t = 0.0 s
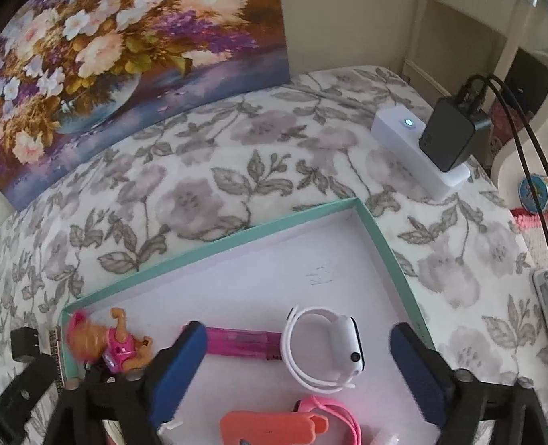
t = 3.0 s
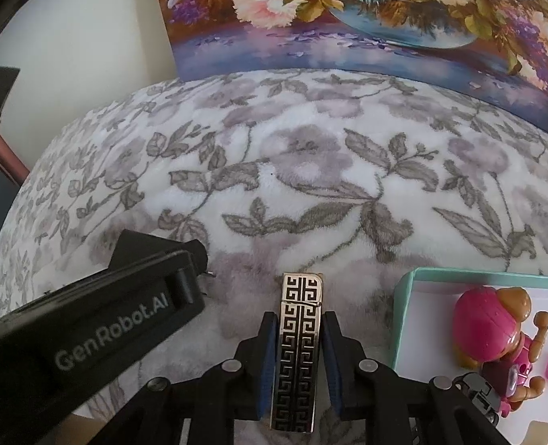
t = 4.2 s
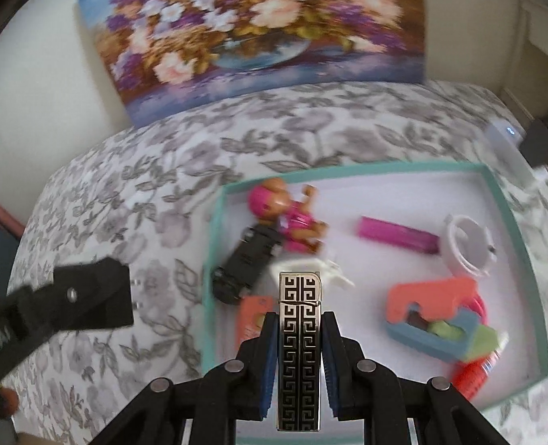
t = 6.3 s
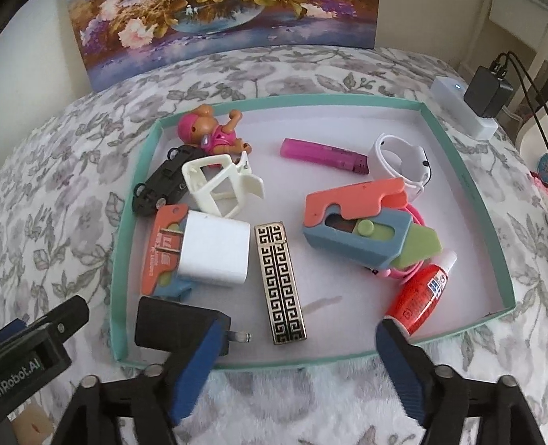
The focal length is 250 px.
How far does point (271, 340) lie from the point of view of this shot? 15 cm.
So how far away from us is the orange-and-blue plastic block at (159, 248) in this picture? 16 cm.
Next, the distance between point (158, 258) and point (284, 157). 14 cm.
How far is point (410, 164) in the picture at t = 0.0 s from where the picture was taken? 22 cm.
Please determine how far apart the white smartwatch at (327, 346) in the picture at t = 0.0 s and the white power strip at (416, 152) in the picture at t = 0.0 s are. 19 cm.
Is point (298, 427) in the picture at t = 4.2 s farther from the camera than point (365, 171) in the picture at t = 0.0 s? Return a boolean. False
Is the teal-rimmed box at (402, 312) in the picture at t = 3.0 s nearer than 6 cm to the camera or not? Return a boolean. False
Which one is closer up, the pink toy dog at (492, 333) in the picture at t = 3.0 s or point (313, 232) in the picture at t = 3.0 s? The pink toy dog at (492, 333) in the picture at t = 3.0 s.
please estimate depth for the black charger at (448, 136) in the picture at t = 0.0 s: 16 cm.
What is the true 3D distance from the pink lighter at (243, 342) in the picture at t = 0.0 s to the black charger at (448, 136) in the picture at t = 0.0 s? 23 cm.
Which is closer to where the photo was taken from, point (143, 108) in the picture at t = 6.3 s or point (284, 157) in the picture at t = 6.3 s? Point (284, 157) in the picture at t = 6.3 s.
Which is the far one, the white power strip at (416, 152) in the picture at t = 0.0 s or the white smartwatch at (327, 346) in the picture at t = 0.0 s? The white power strip.
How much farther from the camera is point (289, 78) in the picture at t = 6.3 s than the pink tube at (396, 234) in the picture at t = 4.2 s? 10 cm.
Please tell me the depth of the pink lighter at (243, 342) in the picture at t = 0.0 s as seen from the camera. 15 cm.
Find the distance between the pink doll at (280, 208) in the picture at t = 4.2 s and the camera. 22 cm.
